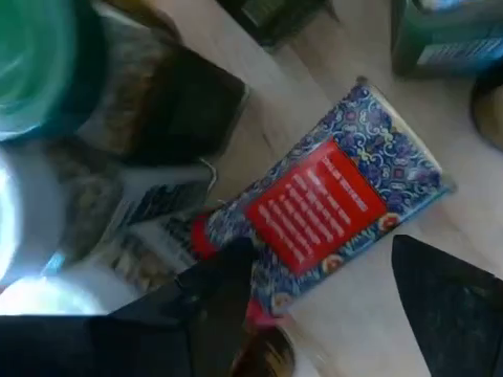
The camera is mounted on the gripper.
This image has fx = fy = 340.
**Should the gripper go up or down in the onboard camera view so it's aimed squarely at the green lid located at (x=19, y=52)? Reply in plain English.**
The answer is up.

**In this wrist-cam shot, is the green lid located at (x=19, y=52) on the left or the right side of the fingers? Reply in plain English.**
It's left for the green lid located at (x=19, y=52).

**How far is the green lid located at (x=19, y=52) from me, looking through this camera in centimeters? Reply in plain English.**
Approximately 7.8 cm.

